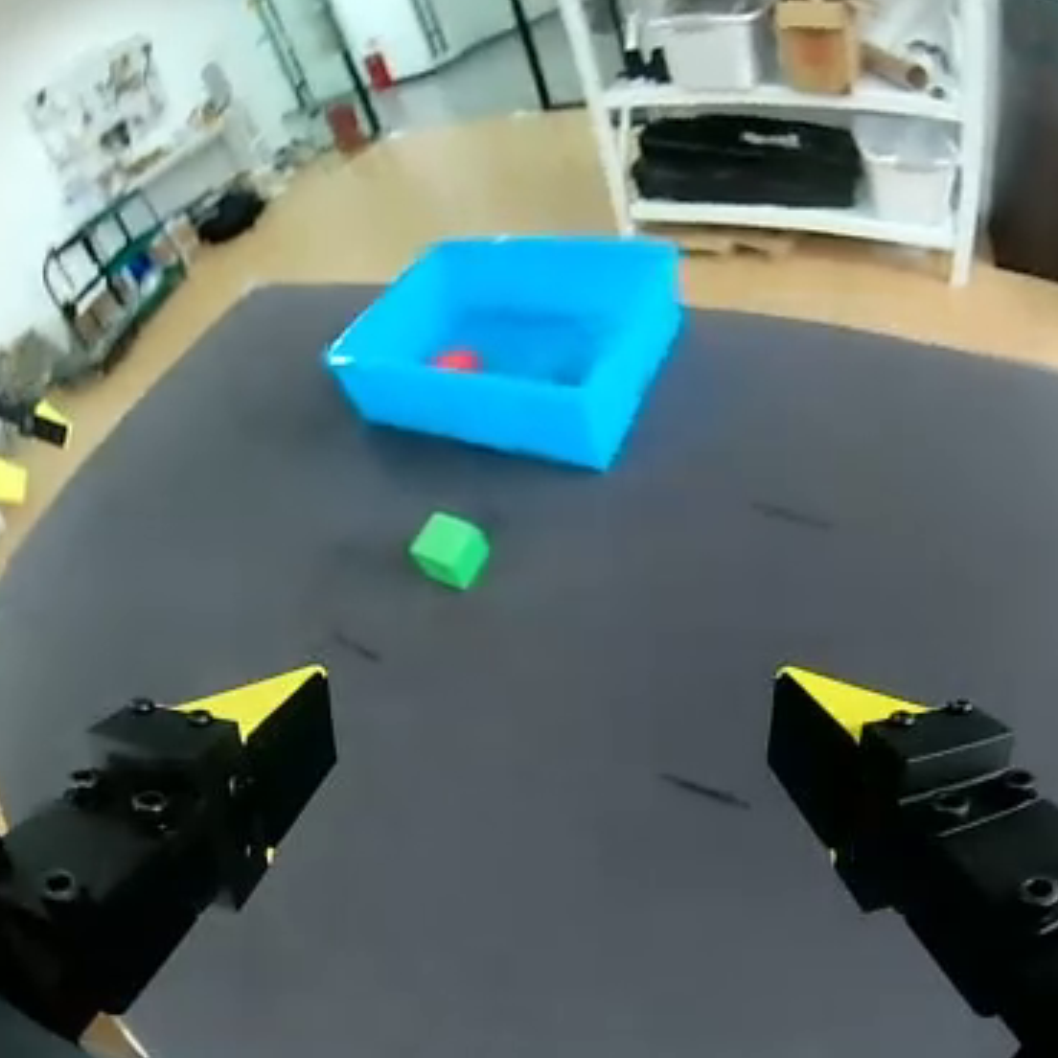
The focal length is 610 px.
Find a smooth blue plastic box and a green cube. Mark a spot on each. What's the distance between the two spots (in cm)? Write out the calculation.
Smooth blue plastic box: at (567, 323), depth: about 50.2 cm
Green cube: at (447, 547), depth: about 34.4 cm
Offset across the image: about 18.1 cm
Depth offset = 50.2 - 34.4 = 15.8 cm
Distance = sqrt(offset across the image^2 + depth offset^2) = sqrt(18.1^2 + 15.8^2) = 24.0 cm
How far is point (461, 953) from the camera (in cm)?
21.6
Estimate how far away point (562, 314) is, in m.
0.51
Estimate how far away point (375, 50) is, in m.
3.38
